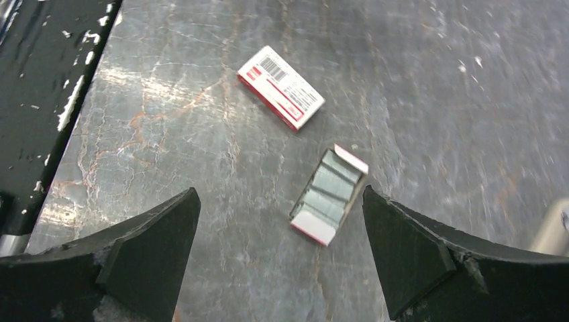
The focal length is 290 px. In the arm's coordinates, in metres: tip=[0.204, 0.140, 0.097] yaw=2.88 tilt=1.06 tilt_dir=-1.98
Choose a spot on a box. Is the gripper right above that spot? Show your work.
Box: at (273, 80)
Where the gripper would land: (253, 199)
Offset right in the image ~ 0.012 m
Offset up in the image ~ 0.097 m
Image right, in the arm's axes = (cos(yaw), sin(yaw)) = (cos(2.88), sin(2.88)) = (-0.966, 0.259)
Image up, in the arm's axes = (-sin(yaw), cos(yaw)) = (-0.259, -0.966)
Move = offset right * image right + offset up * image up = 0.012 * (-0.966, 0.259) + 0.097 * (-0.259, -0.966) = (-0.037, -0.091) m
New position = tip + move = (0.204, 0.140) + (-0.037, -0.091) = (0.167, 0.049) m
Distance to move = sqrt((-0.037)**2 + (-0.091)**2) = 0.098 m
Lined up (within 0.02 m)? 0.098 >= 0.02, so no
